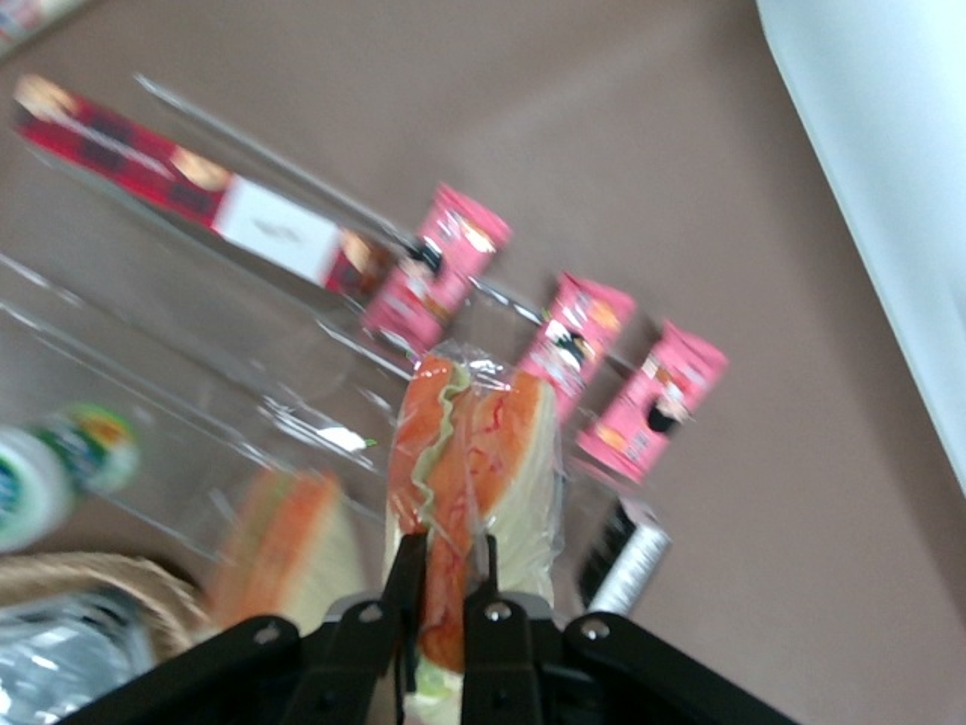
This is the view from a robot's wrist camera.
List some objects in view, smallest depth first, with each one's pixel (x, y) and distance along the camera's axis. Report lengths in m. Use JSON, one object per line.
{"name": "white green bottle", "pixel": [47, 465], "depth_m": 0.282}
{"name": "pink snack packet", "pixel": [459, 236], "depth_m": 0.424}
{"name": "pink snack packet", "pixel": [586, 317], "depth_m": 0.432}
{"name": "pink snack packet", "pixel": [682, 367], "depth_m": 0.436}
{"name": "woven basket", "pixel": [172, 617], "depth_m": 0.467}
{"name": "clear plastic tray", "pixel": [233, 364], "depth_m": 0.499}

